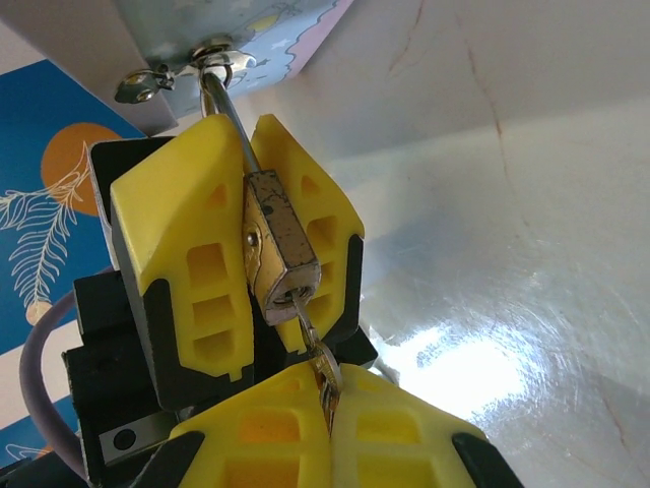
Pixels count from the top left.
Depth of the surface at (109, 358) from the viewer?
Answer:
I'd estimate 12.8 centimetres.
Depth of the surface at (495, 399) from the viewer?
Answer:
I'd estimate 15.7 centimetres.
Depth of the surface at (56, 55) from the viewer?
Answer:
I'd estimate 8.0 centimetres.
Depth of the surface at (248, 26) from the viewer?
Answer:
I'd estimate 10.1 centimetres.
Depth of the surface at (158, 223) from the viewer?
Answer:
I'd estimate 8.4 centimetres.
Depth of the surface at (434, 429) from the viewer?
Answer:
I'd estimate 6.4 centimetres.
